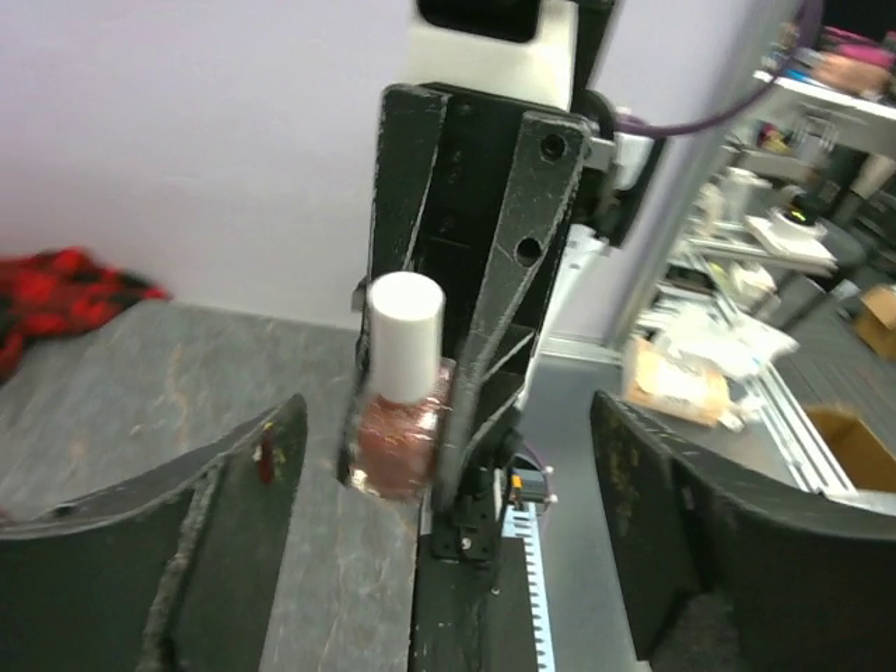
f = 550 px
> Compute the lateral displacement of the white cap seen at [406, 301] from the center of the fingertips.
0.9 cm left
> How far do the fingertips need to slide left or right to match up with the bottle seen at [409, 381]?
0.9 cm left
